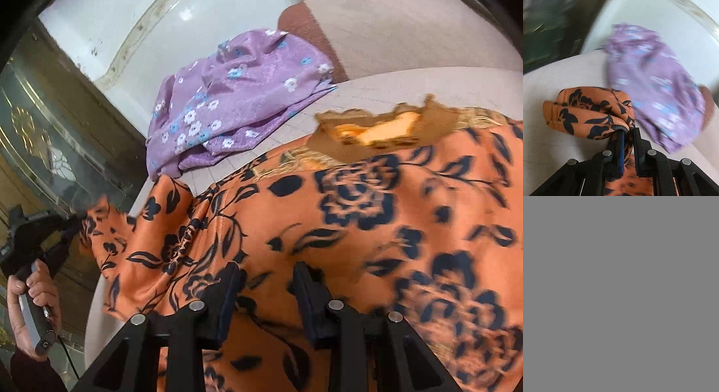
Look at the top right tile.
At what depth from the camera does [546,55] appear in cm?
57.7

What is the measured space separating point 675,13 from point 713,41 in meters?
0.30

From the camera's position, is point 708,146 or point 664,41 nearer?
point 708,146

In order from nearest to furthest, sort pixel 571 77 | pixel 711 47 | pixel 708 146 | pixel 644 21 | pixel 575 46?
pixel 571 77, pixel 708 146, pixel 711 47, pixel 644 21, pixel 575 46

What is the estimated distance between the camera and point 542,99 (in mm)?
218

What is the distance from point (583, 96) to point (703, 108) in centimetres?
53.1

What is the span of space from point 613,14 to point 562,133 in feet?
2.87

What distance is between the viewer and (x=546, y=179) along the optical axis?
122 millimetres

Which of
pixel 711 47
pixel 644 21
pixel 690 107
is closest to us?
pixel 690 107

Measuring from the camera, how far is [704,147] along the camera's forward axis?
45.7cm

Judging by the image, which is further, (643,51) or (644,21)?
(644,21)

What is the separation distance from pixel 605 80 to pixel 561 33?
1.666 ft

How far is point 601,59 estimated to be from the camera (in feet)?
1.52

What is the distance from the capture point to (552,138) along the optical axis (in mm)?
180

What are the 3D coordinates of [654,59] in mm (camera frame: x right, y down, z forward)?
(139, -164, 451)

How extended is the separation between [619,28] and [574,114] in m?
0.62

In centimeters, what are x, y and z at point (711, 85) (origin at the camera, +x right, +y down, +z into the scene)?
(61.7, -9.1, 59.1)

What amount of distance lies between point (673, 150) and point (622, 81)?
28.9 centimetres

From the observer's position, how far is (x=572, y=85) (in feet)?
0.96

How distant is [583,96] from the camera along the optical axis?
0.399 feet

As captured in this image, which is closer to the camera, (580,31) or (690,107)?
(690,107)

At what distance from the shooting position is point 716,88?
1.896 feet

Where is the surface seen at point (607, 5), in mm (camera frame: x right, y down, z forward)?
(-109, -669, 614)
